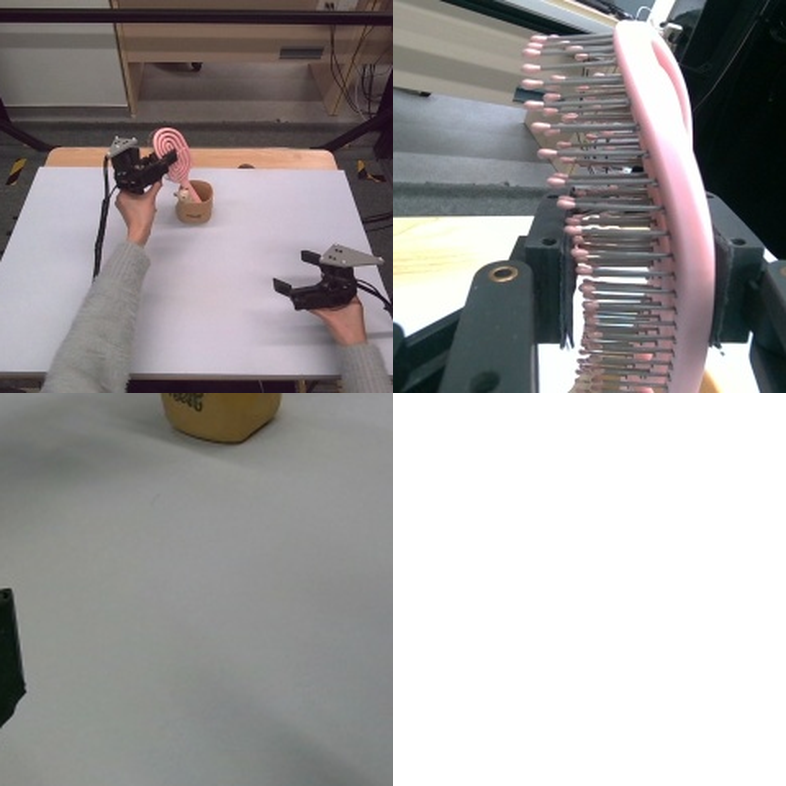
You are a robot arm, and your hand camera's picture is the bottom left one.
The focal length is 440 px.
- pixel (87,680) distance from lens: 17.9 cm
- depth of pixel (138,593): 20.9 cm
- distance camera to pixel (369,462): 25.5 cm
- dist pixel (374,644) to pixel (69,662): 12.4 cm
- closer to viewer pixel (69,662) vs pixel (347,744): Pixel (347,744)
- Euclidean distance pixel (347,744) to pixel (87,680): 10.0 cm
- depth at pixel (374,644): 17.0 cm
